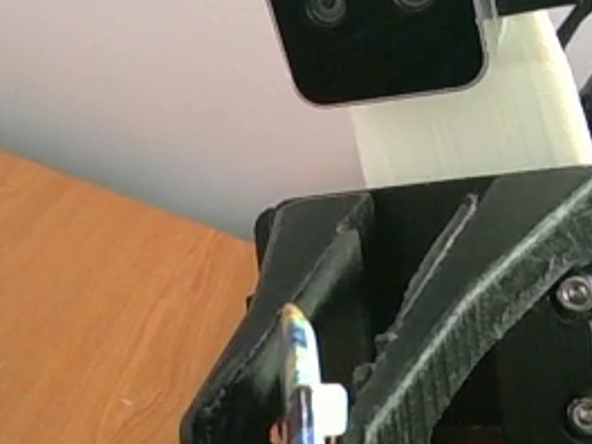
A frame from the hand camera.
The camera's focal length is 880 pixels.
<question>Please report the distance between the lens and the spot at pixel x=220, y=113. No need to be exact.</question>
<answer>80 cm</answer>
<question>Which is at less depth: the spot at pixel x=7, y=176 or the spot at pixel x=415, y=5?</question>
<answer>the spot at pixel x=415, y=5</answer>
<question>which one closer to camera, the spot at pixel x=572, y=115 or the spot at pixel x=45, y=151?</question>
<answer>the spot at pixel x=572, y=115</answer>
<question>Is the spot at pixel x=50, y=218 further back in the scene than the spot at pixel x=510, y=238?</question>
<answer>yes</answer>
<question>How far is the spot at pixel x=50, y=218 to the spot at pixel x=510, y=238? No need to be exact.</question>
<answer>66 cm</answer>
<question>how far is it the spot at pixel x=45, y=151 to the spot at pixel x=7, y=176
No need to be exact.</question>
<answer>8 cm</answer>
